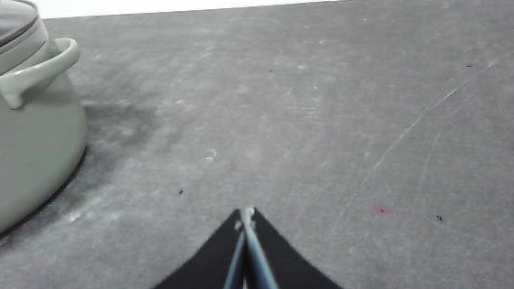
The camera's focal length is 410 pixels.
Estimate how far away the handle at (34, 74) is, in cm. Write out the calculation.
Actual size ≈ 6.1 cm
Opposite edges: (3, 95), (77, 46)
Apparent size = √((77 − 3)² + (95 − 46)²) = 89 px
Distance from the camera = focal length × actual size ÷ apparent size = 410 × 6.1 ÷ 89 = 28.1 cm
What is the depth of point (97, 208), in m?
0.34
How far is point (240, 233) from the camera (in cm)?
10.8
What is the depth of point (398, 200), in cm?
30.0
